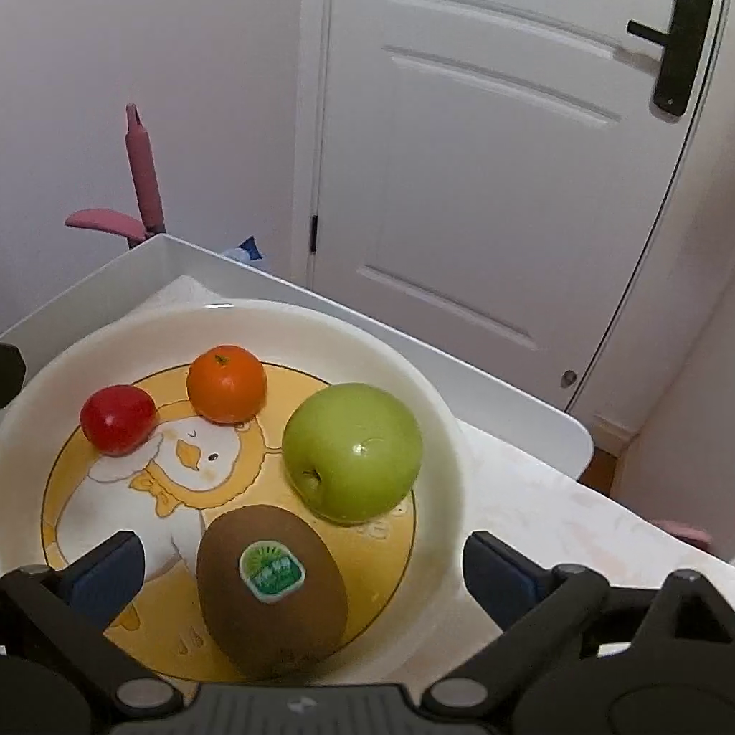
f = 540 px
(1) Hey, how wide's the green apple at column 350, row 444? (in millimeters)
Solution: ~53 mm.
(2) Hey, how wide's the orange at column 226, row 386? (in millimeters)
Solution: ~36 mm.
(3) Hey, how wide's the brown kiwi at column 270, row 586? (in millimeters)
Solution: ~47 mm.
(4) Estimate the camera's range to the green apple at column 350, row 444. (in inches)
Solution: ~7.5 in.
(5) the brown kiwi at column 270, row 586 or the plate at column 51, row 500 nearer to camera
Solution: The brown kiwi.
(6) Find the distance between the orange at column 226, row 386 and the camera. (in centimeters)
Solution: ~23.5 cm.
